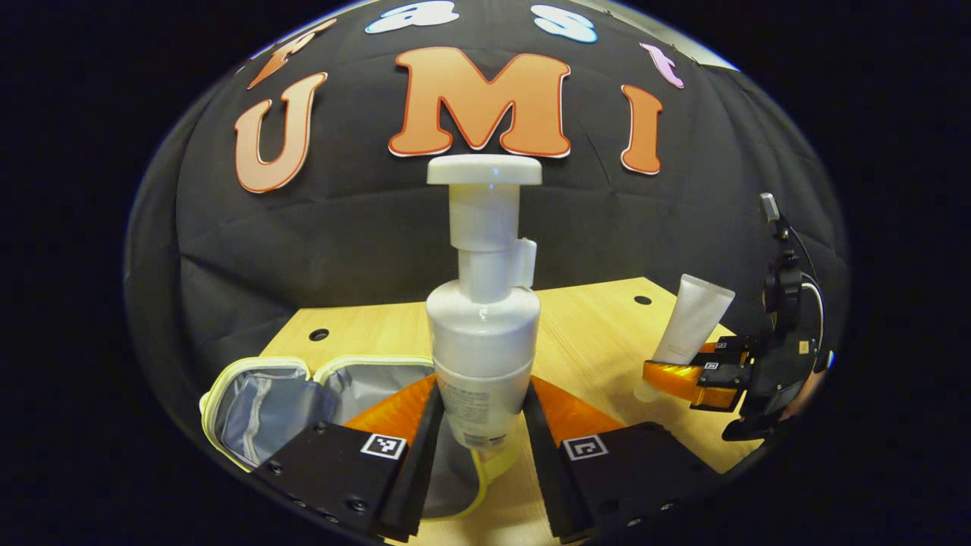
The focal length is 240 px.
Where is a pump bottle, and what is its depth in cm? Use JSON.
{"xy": [483, 341], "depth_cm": 8.2}
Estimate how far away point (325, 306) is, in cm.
57.9
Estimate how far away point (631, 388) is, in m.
0.333
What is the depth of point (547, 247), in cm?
60.3
